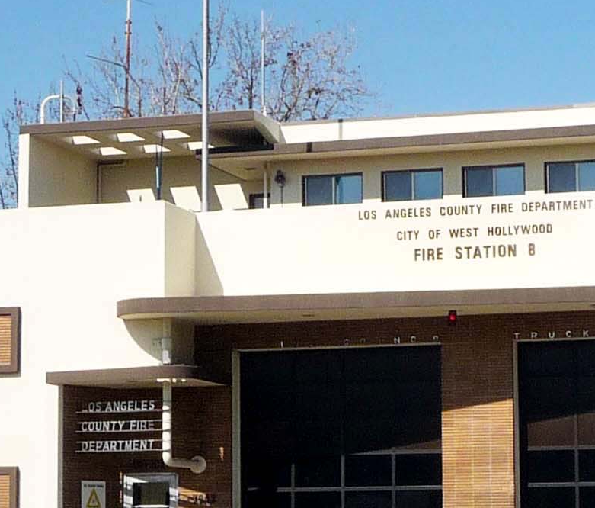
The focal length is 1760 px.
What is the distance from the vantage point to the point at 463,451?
30.6 m

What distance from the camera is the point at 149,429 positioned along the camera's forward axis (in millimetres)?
31937

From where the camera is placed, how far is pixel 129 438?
3189 cm

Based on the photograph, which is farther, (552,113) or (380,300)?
(552,113)

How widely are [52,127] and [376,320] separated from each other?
8673 mm

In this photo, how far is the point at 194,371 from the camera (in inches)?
1216

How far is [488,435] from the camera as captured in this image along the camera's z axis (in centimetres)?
3051

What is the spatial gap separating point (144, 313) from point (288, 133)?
8.21 metres

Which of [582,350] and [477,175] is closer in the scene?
[582,350]

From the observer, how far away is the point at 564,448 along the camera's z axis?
3079cm

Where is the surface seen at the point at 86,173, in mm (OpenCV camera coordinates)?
(-4723, -1796, 39197)

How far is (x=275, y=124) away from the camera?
37.0 metres

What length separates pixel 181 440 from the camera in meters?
32.2

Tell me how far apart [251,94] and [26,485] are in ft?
105

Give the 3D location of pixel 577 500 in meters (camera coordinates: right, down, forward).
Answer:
(4.81, 4.24, 30.68)

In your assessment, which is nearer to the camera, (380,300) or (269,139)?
(380,300)

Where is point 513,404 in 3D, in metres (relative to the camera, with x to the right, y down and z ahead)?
(3.70, 2.58, 30.50)

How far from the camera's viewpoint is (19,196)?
36540 mm

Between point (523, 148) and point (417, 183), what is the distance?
7.73ft

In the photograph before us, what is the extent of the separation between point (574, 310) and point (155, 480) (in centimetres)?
843

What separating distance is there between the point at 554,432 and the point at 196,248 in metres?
7.18
